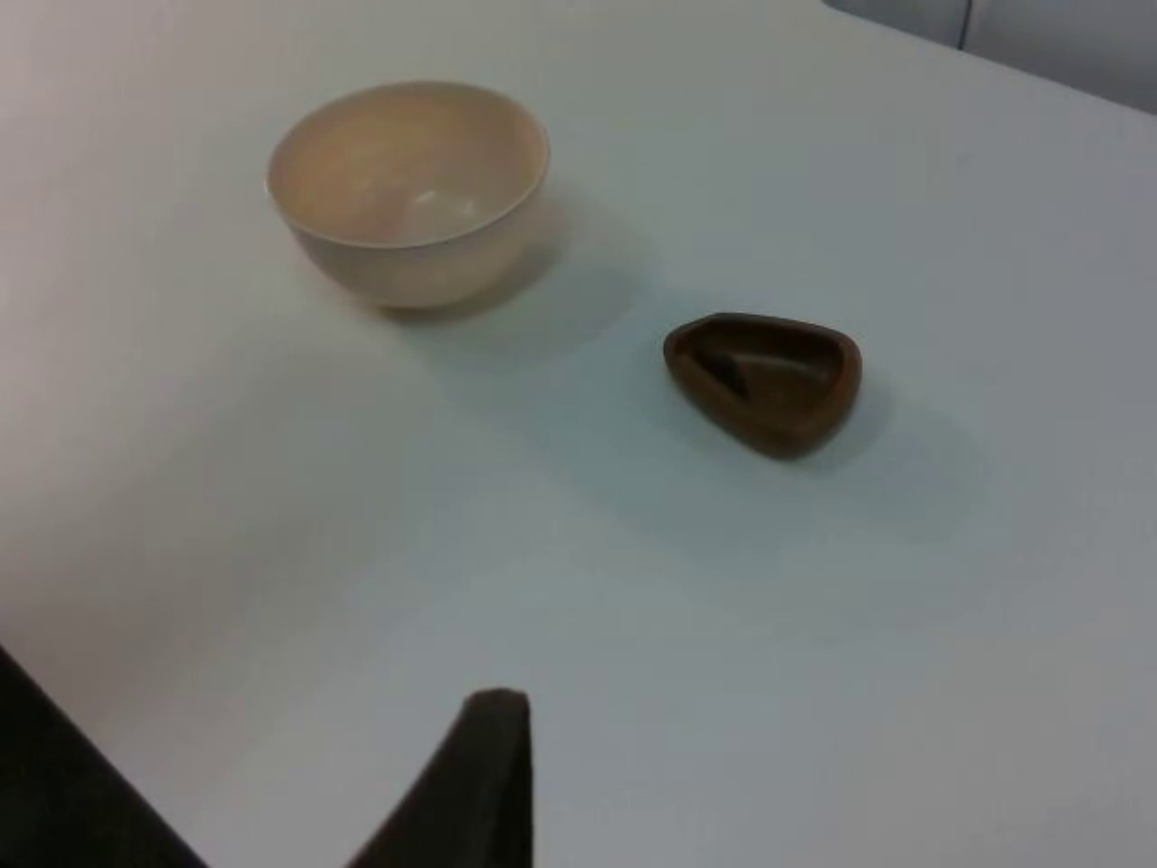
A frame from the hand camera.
Q: What translation vector, in cm, points from the camera to the cup? Axes: x right, y down, z forward.
A: (9.0, -4.2, 53.2)
